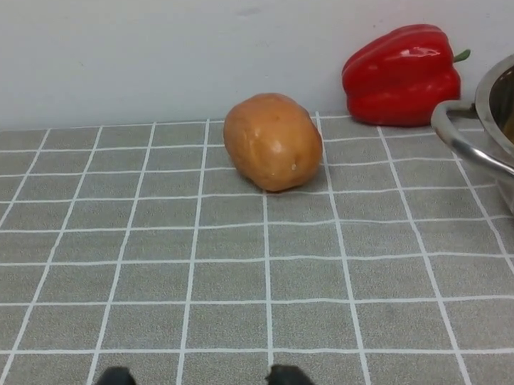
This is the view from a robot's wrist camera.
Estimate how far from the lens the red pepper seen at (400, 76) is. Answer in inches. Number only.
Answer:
19.4
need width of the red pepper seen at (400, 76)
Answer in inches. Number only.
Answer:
3.4
